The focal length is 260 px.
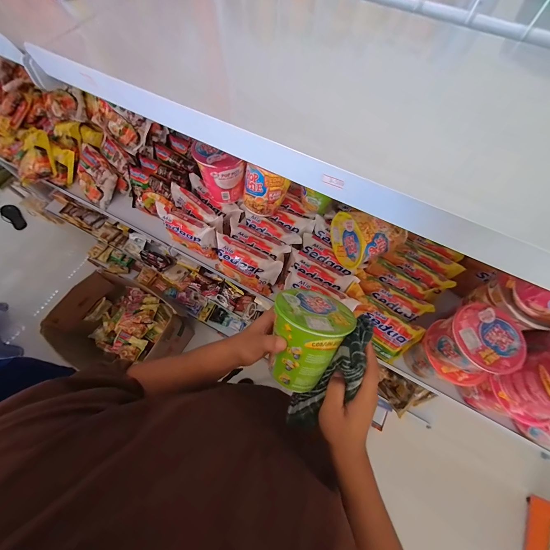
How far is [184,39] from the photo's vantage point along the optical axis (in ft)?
1.443

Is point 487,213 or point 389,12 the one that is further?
point 487,213

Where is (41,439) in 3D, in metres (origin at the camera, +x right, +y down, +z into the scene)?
(-0.170, 0.121, 0.189)

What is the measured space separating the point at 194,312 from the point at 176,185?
0.883m

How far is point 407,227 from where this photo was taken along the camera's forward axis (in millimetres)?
204

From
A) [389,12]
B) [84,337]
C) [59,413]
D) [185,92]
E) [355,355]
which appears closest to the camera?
[59,413]

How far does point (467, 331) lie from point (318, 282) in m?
0.241

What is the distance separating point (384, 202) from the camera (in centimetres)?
19.8

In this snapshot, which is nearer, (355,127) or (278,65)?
(278,65)

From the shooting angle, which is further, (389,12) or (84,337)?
(84,337)

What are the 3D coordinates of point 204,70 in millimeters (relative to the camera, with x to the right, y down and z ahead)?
(-131, -381, 481)

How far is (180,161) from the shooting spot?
2.008 feet

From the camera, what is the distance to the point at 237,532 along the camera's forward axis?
0.202 meters

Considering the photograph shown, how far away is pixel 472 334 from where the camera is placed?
13.93 inches

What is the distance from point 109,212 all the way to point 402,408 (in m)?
1.027

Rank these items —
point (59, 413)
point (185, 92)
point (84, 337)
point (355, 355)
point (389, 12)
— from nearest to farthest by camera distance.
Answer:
point (59, 413) → point (355, 355) → point (389, 12) → point (185, 92) → point (84, 337)

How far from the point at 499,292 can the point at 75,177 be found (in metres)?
0.963

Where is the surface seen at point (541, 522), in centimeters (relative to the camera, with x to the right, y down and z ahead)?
(107.4, 100.0, 104.5)

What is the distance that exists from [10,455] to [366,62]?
0.685m

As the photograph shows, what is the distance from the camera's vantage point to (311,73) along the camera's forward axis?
490 millimetres

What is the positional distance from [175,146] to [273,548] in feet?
2.436

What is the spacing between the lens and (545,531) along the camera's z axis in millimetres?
1032

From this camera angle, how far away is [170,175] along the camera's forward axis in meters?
0.601
